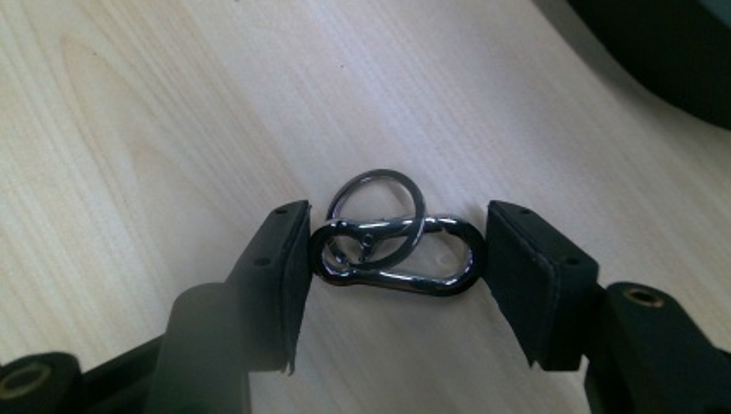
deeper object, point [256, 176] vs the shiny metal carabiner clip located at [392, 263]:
Point [256, 176].
